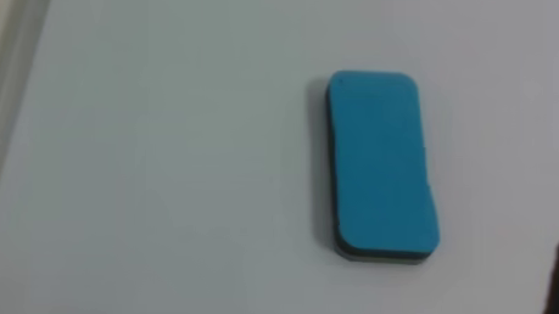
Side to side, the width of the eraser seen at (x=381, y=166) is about 47 millimetres.
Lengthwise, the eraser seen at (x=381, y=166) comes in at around 103 millimetres.
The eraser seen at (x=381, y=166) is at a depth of 372 millimetres.
